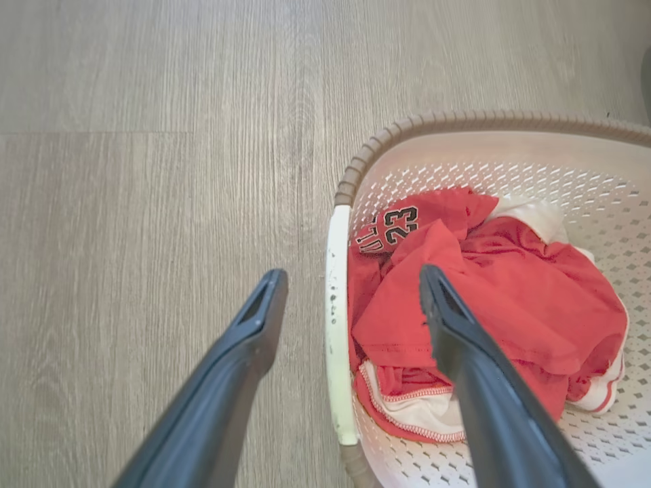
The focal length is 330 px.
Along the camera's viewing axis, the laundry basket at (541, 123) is 20.4 centimeters out.
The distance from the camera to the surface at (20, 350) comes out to 31.0 centimeters.
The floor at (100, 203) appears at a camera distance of 34.7 centimeters.
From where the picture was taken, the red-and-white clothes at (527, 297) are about 26.2 centimeters away.
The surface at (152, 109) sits 37.5 centimeters from the camera.
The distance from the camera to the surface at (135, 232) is 34.0 centimeters.
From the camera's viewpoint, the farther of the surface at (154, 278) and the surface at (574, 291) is the surface at (154, 278).
